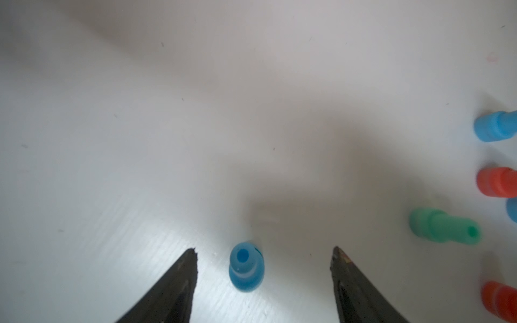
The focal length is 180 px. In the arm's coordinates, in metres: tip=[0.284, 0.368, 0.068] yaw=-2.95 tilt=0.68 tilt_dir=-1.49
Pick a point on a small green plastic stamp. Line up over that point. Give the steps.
Small green plastic stamp: pixel (435, 225)
Spot straight below the gripper: (257, 238)
Error right in the picture ~ 0.144 m
Error up in the picture ~ 0.012 m
Picture right, in the arm's axes = (cos(yaw), sin(yaw)) = (cos(-2.95), sin(-2.95)) = (-0.982, -0.190)
Picture up, in the arm's axes = (-sin(yaw), cos(yaw)) = (0.190, -0.982)
Move = error right * picture right + error up * picture up = 0.144 * (-0.982, -0.190) + 0.012 * (0.190, -0.982) = (-0.139, -0.039) m
Goal = tip + move = (0.284, 0.368) + (-0.139, -0.039) = (0.145, 0.329) m
Length of the move = sqrt((-0.139)**2 + (-0.039)**2) = 0.144 m
Lined up before the move (within 0.02 m)? 0.144 >= 0.02, so no
